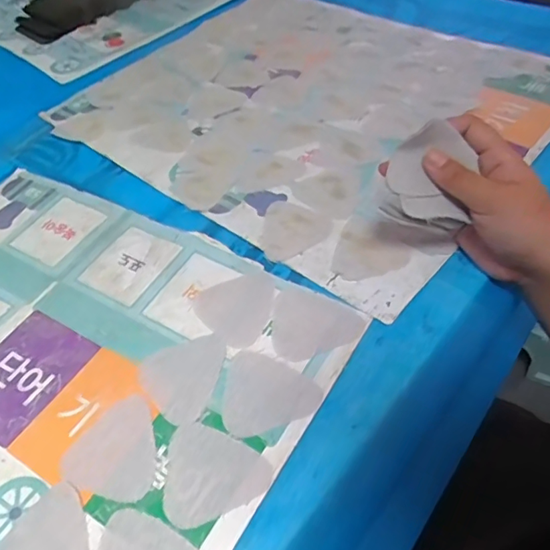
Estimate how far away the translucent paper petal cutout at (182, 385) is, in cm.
35.0
